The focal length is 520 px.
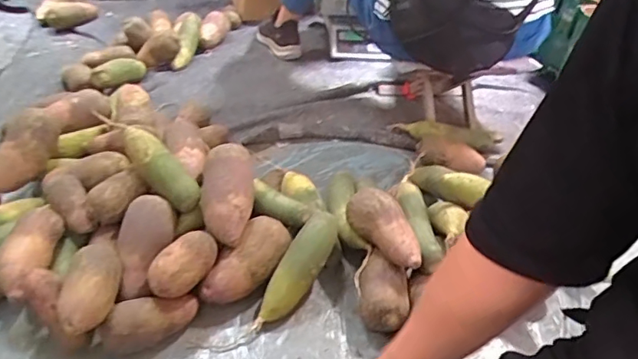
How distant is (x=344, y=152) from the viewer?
3.862 ft

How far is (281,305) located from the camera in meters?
0.768

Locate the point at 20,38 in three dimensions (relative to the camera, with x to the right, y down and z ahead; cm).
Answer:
(-88.6, -41.7, 151.7)

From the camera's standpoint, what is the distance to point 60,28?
64.03 inches

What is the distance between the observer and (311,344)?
2.503 ft

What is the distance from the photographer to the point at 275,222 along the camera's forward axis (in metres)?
0.837

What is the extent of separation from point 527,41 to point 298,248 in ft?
2.311

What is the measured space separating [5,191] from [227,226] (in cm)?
44.5

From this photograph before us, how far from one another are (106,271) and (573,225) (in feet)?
1.901

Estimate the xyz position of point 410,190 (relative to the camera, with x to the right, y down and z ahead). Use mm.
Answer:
(160, 19, 907)

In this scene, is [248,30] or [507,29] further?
[248,30]

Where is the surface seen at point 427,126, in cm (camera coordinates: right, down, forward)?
(25.6, -12.6, 122.7)

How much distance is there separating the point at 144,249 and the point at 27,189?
35.5cm

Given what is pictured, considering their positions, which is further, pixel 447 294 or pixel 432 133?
pixel 432 133

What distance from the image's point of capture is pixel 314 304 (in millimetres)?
823

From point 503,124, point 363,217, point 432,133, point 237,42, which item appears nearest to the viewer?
point 363,217

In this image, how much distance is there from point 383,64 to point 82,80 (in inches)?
33.47

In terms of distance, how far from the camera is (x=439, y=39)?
3.281 feet

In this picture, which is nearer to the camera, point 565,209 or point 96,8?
point 565,209

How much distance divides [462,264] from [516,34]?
0.784m

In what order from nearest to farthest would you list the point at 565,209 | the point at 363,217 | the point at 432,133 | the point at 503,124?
the point at 565,209 → the point at 363,217 → the point at 432,133 → the point at 503,124

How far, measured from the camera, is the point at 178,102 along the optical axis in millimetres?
1327

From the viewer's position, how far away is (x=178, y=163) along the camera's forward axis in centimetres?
84.6
